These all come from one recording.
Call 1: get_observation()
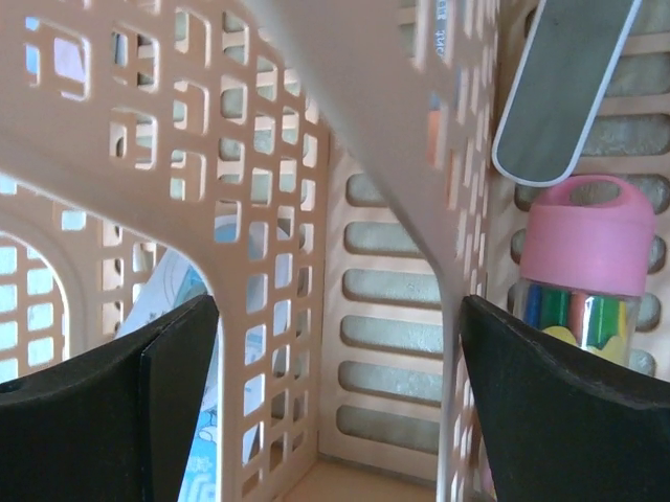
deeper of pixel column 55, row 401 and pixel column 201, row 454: pixel column 201, row 454
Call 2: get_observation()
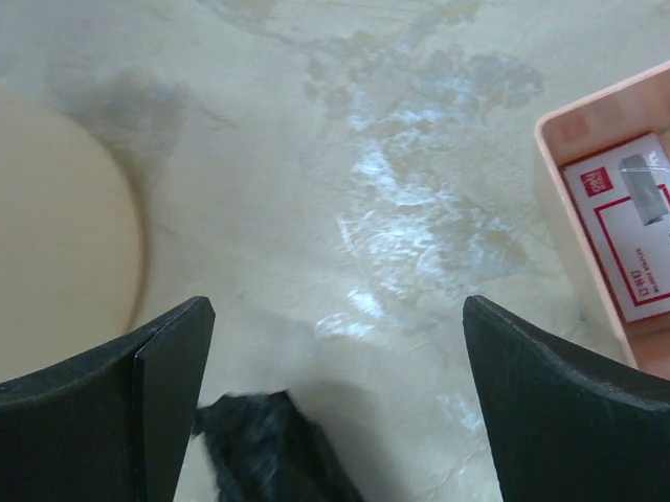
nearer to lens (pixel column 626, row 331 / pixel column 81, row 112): pixel column 626, row 331
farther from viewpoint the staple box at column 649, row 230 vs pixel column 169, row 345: the staple box at column 649, row 230
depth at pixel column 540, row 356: 4 inches
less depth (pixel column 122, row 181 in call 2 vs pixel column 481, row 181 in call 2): pixel column 481, row 181 in call 2
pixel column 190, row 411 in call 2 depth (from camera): 5 inches
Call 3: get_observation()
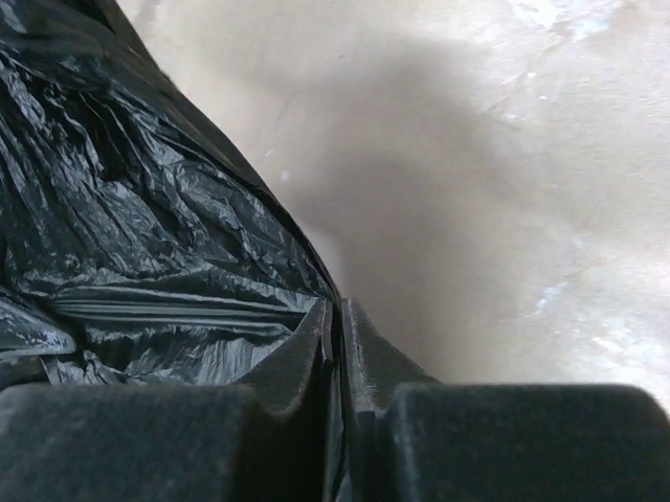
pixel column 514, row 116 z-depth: 9 inches
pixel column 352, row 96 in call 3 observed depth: 11 inches
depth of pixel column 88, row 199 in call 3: 8 inches
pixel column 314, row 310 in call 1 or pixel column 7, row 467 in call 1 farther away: pixel column 314, row 310 in call 1
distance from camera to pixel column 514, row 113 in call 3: 9 inches
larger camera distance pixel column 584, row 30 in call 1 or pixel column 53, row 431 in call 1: pixel column 584, row 30 in call 1
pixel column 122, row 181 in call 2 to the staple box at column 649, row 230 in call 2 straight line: 11 inches
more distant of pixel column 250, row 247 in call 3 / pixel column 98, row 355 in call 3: pixel column 98, row 355 in call 3
